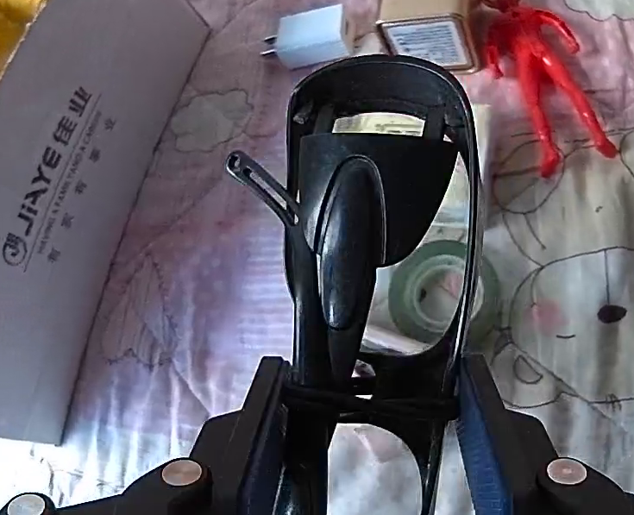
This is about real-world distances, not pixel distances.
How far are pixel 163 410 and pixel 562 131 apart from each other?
0.806ft

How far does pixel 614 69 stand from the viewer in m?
0.224

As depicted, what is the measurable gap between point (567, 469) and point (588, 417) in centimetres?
13.1

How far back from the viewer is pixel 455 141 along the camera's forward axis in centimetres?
10.6

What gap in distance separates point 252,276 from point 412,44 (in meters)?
0.143

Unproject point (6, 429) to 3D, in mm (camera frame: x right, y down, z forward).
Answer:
(-178, 98, 254)

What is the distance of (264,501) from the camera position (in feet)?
0.283

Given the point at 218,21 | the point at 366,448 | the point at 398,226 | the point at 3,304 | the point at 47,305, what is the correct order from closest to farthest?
the point at 398,226
the point at 366,448
the point at 3,304
the point at 47,305
the point at 218,21

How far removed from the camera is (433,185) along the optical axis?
105 millimetres

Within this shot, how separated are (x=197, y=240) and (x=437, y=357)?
0.667 feet

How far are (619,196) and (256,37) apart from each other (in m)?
0.246

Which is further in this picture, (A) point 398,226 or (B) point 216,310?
(B) point 216,310

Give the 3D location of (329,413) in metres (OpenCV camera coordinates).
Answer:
(0.002, 0.033, 0.109)

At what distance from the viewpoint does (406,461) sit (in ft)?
0.685

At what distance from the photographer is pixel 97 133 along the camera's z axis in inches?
11.33

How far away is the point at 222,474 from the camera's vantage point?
0.081m

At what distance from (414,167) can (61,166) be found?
234mm

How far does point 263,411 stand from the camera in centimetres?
9.8

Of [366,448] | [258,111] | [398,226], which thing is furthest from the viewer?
[258,111]

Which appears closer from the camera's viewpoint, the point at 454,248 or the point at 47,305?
the point at 454,248

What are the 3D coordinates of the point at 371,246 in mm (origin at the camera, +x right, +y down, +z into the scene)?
(11, -2, 106)

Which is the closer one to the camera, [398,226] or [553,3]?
[398,226]

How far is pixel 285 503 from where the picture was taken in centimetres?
10.6
